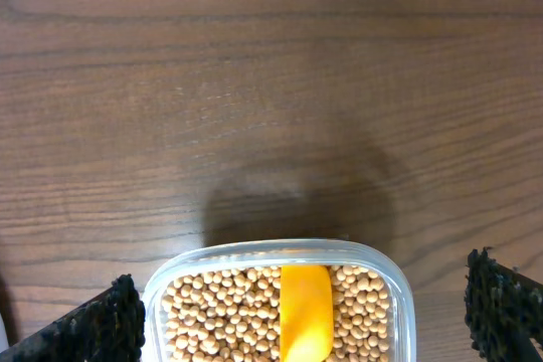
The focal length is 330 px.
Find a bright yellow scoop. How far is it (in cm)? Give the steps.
Position in the image: (307, 292)
Edge pixels: (281, 313), (332, 313)
Size in the image = 332 - 281 = 51 px
Real size ≈ 3.0 cm
Depth = focal length · real size / size in the image = 330 · 3.0 / 51 = 19.4 cm
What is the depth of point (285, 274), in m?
0.193
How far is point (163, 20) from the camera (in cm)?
22.9
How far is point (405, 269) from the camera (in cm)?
25.5
